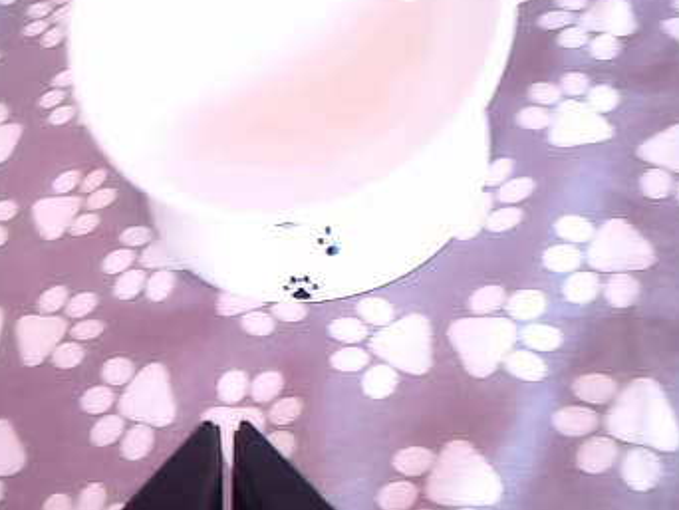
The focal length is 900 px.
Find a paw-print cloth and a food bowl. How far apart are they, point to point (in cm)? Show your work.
Paw-print cloth: pixel (576, 419), depth ≈ 25.2 cm
Food bowl: pixel (292, 8), depth ≈ 29.8 cm
Difference across the image ≈ 14.9 cm
Depth difference = 29.8 - 25.2 = 4.6 cm
Distance = √(difference across the image² + depth difference²) = √(14.9² + 4.6²) = 15.6 cm
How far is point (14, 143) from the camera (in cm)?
35.8
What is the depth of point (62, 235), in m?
0.330
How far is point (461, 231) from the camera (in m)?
0.291
